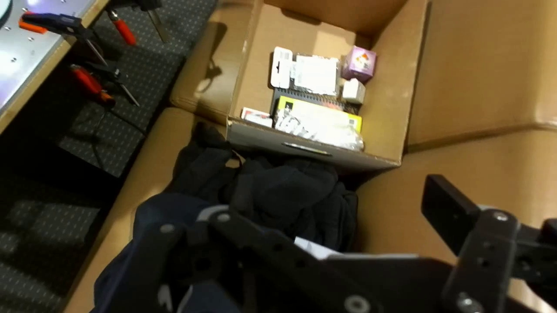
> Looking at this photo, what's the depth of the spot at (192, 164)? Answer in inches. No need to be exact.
~26 inches.
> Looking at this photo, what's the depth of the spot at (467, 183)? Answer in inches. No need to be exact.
~18 inches.
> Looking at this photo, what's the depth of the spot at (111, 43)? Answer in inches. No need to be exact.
~53 inches.
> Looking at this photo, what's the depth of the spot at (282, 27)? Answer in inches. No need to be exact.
~34 inches.
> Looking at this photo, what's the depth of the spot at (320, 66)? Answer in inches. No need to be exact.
~32 inches.
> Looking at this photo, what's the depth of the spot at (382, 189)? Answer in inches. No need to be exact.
~24 inches.
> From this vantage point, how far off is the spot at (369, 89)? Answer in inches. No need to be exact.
~31 inches.
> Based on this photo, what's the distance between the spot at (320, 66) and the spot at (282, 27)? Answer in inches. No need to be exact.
~6 inches.
